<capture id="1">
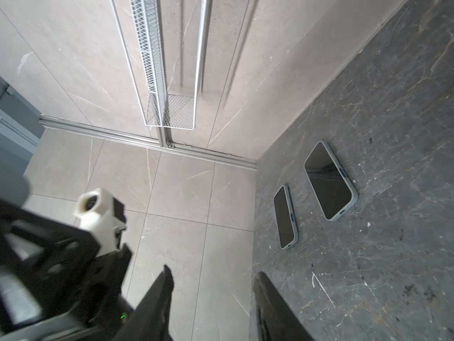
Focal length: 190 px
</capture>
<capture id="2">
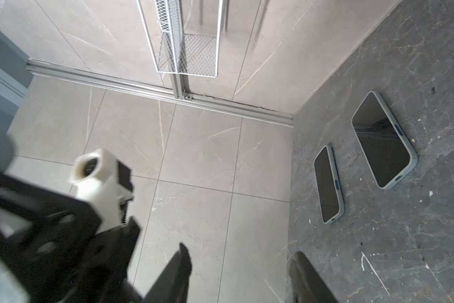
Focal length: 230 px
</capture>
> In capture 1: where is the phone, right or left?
right
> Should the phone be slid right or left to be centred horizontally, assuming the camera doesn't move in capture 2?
left
